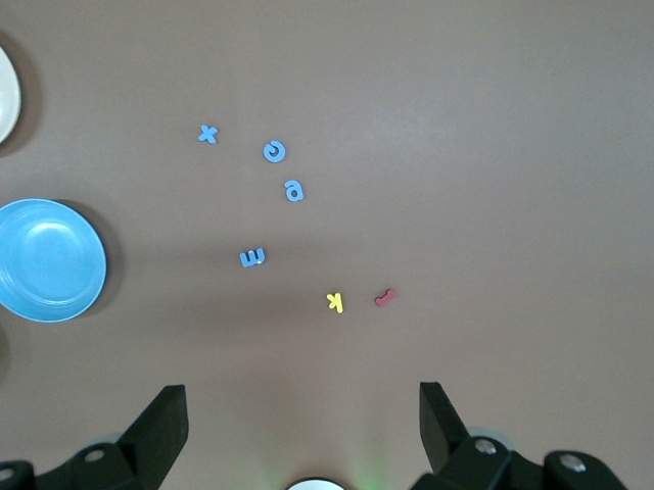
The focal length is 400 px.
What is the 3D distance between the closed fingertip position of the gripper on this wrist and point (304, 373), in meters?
0.53

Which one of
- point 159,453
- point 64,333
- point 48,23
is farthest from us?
point 64,333

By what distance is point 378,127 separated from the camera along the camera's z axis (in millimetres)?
601

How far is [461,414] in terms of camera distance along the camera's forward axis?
0.68m

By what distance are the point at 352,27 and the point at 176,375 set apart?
2.049 ft

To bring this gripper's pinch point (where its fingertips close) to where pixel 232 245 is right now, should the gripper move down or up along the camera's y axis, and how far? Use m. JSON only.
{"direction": "up", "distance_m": 0.062}

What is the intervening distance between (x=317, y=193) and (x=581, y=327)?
1.615 ft

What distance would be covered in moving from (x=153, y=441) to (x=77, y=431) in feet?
2.44

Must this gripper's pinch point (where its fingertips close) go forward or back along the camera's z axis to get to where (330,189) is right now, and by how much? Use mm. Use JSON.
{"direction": "forward", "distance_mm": 453}

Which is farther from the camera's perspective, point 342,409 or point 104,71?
point 342,409

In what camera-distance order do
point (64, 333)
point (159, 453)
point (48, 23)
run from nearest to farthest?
1. point (159, 453)
2. point (48, 23)
3. point (64, 333)

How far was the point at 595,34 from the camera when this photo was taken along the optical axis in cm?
57.6

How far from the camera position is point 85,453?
0.336ft

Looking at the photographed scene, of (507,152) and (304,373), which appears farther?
(304,373)

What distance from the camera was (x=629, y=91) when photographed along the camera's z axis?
1.932 ft

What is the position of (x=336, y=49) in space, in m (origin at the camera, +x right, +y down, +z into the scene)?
(0.011, -0.292, 0.582)

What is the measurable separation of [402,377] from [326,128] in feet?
1.40

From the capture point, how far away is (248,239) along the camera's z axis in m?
0.63

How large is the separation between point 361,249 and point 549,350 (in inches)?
14.31

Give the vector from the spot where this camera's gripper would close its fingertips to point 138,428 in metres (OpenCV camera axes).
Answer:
(-0.046, -0.006, -0.047)

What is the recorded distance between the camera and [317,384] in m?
0.67

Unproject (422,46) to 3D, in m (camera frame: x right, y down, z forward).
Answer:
(0.138, -0.296, 0.580)

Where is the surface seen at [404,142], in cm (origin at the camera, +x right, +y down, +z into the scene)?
(11.4, -16.0, 60.4)

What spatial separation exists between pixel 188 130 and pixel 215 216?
138 millimetres

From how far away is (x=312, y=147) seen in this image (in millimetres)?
606

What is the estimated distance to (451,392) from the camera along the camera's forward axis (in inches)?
26.55
